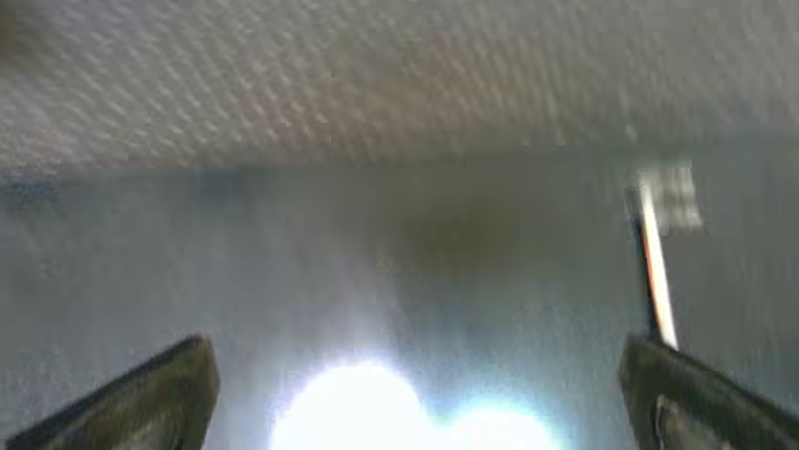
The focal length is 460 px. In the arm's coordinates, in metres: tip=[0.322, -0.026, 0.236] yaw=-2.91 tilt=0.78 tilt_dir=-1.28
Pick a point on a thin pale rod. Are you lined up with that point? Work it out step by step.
Thin pale rod: pixel (657, 274)
Where the gripper would land if it went straight down: (437, 336)
Offset right in the image: about 0.153 m
Offset up in the image: about 0.045 m
Image right, in the arm's axes = (cos(yaw), sin(yaw)) = (cos(-2.91), sin(-2.91)) = (-0.973, -0.230)
Image up, in the arm's axes = (-sin(yaw), cos(yaw)) = (0.230, -0.973)
Move = offset right * image right + offset up * image up = 0.153 * (-0.973, -0.230) + 0.045 * (0.230, -0.973) = (-0.139, -0.079) m
Target = tip + move = (0.322, -0.026) + (-0.139, -0.079) = (0.183, -0.105) m
Distance to move = sqrt((-0.139)^2 + (-0.079)^2) = 0.160 m
Lined up (within 0.02 m)? 0.160 >= 0.02, so no
